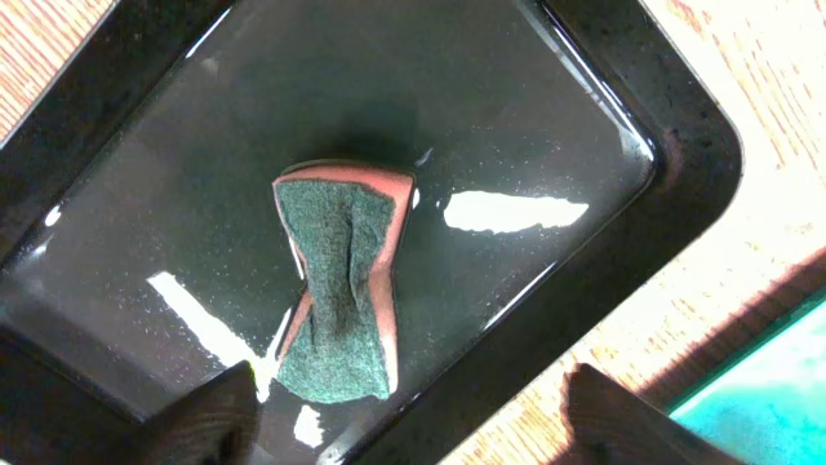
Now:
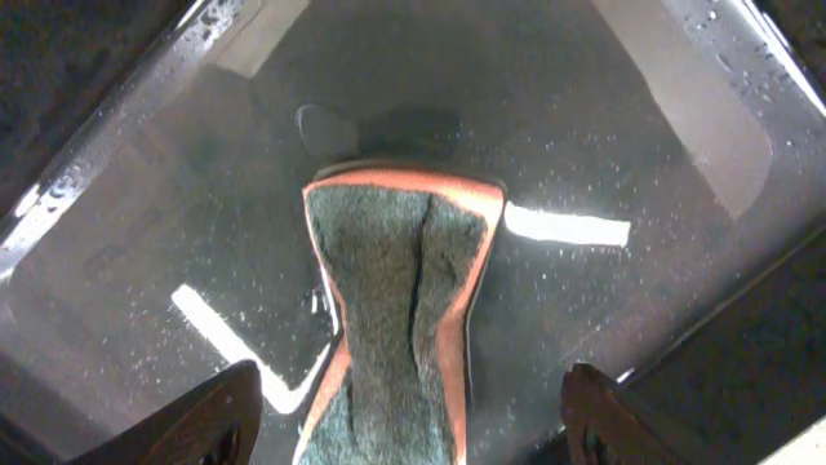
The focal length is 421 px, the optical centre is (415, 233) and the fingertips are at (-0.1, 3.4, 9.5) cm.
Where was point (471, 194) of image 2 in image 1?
[387, 182]
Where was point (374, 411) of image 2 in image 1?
[326, 327]
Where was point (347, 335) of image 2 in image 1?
[308, 280]
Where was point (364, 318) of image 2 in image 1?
[316, 266]
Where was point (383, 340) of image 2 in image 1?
[329, 280]
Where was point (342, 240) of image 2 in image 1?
[300, 216]
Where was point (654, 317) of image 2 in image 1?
[528, 264]
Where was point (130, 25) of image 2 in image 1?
[147, 70]
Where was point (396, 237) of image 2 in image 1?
[335, 212]
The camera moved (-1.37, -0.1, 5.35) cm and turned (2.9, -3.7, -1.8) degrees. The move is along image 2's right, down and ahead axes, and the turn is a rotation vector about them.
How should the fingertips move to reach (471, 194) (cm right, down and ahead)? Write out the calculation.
Match in image 1: (387, 182)
Lens distortion: small
Without the rotation = (387, 182) rotated by (-2.9, 3.7, 1.8) degrees = (416, 203)
Disparity in x = 416 - 471 = -55 px
Pixels from centre = 416 - 415 = 1 px
Depth = (focal length × move right - pixels from centre × move ahead) / disparity = (421 × (-1.37) - 1 × 5.35) / (-55) = (-576.77 - 5.35) / (-55) = -582.12 / (-55) = 10.6 cm
Right of the camera = (x - centre x) × depth / focal length = (471 - 415) × 10.6 / 421 = 1.4 cm
Down from the camera = (y - centre y) × depth / focal length = (194 - 233) × 10.6 / 421 = -1.0 cm
From the fingertips = (right, down, depth) - fingertips = (1.4, -1.0, 10.6) - (-0.1, 3.4, 9.5) = (1.5, -4.4, 1.1) cm
Between the fingers? no
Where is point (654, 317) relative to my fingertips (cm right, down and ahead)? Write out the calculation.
Match in image 1: (528, 264)
Lens distortion: small
Without the rotation = (528, 264) rotated by (-2.9, 3.7, 1.8) degrees = (557, 290)
Disparity in x = 557 - 654 = -97 px
Pixels from centre = 557 - 415 = 142 px
Depth = (focal length × move right - pixels from centre × move ahead) / disparity = (421 × (-1.37) - 142 × 5.35) / (-97) = (-576.77 - 759.7) / (-97) = -1336.47 / (-97) = 13.8 cm
Right of the camera ≈ 8.0 cm
Down from the camera ≈ 2.8 cm
From the fingertips = (right, down, depth) - fingertips = (8.0, 2.8, 13.8) - (-0.1, 3.4, 9.5) = (8.1, -0.6, 4.3) cm
Between the fingers? no
